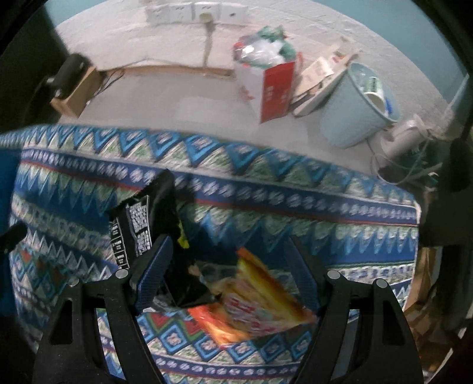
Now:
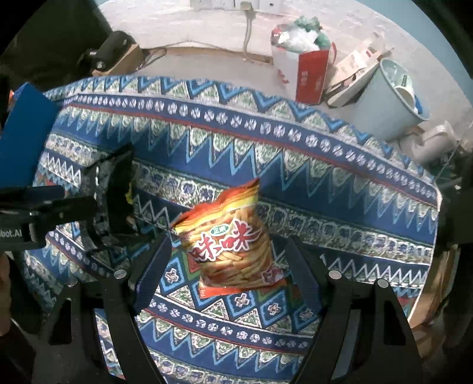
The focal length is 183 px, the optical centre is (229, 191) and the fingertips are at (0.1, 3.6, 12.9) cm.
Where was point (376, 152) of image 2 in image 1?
[358, 195]
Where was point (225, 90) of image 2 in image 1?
[195, 149]
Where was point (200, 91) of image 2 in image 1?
[165, 151]
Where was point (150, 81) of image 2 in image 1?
[107, 137]
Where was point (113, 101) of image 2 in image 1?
[70, 163]
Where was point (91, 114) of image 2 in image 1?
[50, 175]
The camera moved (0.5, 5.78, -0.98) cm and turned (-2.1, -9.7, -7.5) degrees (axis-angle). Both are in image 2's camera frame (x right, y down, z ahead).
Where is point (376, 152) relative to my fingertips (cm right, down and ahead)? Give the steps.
Match in image 1: (358, 195)
Lens distortion: too large to triangulate
Estimated depth: about 14.0 cm
Right of the camera: about 15.2 cm
Down from the camera: about -4.0 cm
Offset = (right, down, depth) - fingertips = (15.2, -4.0, 14.0) - (0.1, 3.6, 12.9) = (15.1, -7.6, 1.1) cm
Would the fingertips close on that exact spot? no
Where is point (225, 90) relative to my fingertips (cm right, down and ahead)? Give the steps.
Match in image 1: (195, 149)
Lens distortion: too large to triangulate
Estimated depth: about 16.5 cm
Right of the camera: about -0.4 cm
Down from the camera: about -10.2 cm
Offset = (right, down, depth) - fingertips = (-0.4, -10.2, 16.5) - (0.1, 3.6, 12.9) = (-0.5, -13.8, 3.6) cm
Would the fingertips close on that exact spot? no
